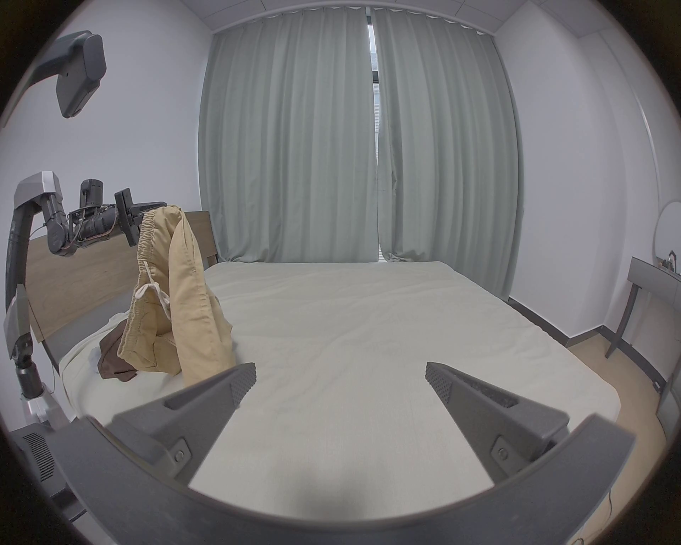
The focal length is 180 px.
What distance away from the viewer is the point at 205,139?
3.726 ft

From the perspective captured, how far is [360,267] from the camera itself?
129.9cm

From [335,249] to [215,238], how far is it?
3.540ft

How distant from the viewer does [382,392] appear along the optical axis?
35.6cm

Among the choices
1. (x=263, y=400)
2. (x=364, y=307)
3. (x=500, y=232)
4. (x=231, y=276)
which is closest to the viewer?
(x=263, y=400)

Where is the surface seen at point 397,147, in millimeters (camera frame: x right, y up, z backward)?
(426, 932, -1166)

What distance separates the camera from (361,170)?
1.253 meters

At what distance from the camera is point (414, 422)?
10.97 inches

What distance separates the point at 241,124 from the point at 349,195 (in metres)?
1.110

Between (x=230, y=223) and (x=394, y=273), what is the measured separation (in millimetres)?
1397

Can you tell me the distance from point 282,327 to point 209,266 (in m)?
1.290

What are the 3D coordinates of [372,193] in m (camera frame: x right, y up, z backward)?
(0.247, 0.598, -1.303)

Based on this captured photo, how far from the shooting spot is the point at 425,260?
1.450 m

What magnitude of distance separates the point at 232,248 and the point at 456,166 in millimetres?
1994

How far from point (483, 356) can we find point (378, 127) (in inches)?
59.89

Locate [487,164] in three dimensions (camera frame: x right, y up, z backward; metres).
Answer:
(1.203, 0.883, -1.110)

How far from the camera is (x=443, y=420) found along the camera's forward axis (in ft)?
0.881

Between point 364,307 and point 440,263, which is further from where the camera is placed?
point 440,263

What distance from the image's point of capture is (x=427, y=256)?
1.440 metres

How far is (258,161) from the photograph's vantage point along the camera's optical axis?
1260 millimetres

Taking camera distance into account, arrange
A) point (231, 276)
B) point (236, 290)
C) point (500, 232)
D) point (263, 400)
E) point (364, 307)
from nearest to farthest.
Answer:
point (263, 400) → point (364, 307) → point (236, 290) → point (231, 276) → point (500, 232)

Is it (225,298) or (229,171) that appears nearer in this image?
(225,298)

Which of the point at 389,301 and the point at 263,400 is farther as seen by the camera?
the point at 389,301
